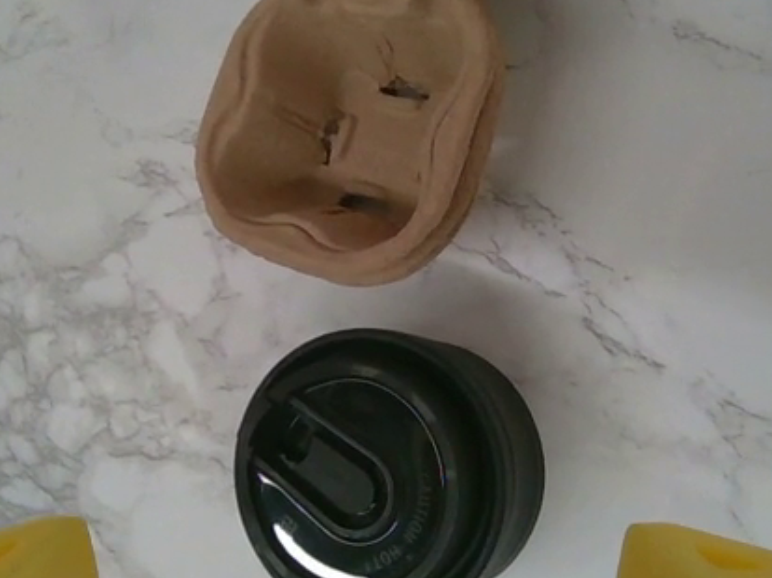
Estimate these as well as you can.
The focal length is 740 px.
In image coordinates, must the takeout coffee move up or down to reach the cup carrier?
up

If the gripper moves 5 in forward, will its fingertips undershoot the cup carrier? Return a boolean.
true

